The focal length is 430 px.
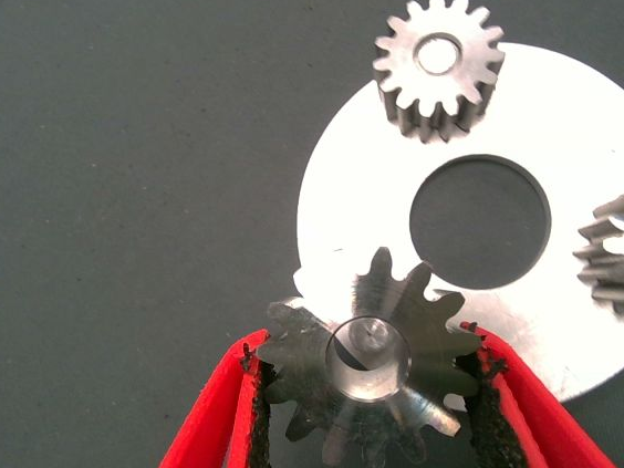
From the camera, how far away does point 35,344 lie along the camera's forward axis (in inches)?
7.85

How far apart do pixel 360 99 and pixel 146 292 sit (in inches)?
4.90

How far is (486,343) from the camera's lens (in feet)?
0.26

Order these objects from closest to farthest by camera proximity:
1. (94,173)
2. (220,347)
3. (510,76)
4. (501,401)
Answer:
1. (501,401)
2. (510,76)
3. (220,347)
4. (94,173)

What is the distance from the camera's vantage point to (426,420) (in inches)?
2.96

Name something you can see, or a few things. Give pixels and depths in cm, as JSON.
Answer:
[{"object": "shiny round plate", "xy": [588, 304], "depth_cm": 14.5}, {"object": "toothed steel smaller gear", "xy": [372, 371], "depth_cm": 8.6}]

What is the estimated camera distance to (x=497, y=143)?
6.25 inches

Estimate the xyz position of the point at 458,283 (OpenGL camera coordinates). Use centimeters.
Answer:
(5.6, -1.9, -16.1)

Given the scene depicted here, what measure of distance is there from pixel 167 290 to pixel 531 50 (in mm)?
179

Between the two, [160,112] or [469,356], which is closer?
[469,356]

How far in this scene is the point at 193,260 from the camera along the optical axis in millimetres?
187

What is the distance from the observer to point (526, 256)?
157mm

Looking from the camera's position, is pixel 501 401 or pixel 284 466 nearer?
pixel 501 401

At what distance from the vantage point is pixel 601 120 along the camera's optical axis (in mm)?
152

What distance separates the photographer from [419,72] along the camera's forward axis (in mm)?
141

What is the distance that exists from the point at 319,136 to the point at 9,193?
0.16 meters

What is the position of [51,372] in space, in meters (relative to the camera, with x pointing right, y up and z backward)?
(-0.118, -0.063, -0.196)

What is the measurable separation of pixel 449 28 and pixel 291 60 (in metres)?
0.08
